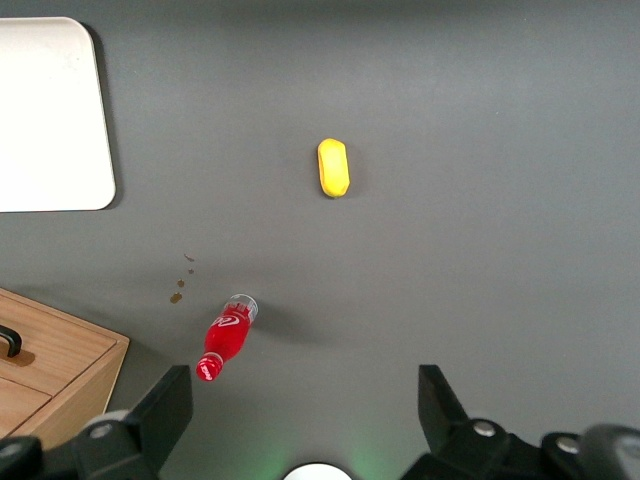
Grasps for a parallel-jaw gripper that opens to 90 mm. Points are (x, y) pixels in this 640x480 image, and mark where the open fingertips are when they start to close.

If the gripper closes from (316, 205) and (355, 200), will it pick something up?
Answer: No

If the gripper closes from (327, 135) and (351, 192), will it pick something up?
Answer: Yes

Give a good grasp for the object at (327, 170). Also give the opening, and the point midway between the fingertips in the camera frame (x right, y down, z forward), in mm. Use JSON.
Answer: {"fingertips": [[313, 170], [353, 165]], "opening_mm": 59, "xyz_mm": [12, -107, 569]}

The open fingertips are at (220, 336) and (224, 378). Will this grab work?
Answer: Yes

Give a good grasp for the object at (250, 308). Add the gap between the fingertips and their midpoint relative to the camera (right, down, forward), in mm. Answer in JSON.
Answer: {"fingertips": [[194, 351], [236, 360]], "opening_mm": 54, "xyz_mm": [-137, 145, 482]}

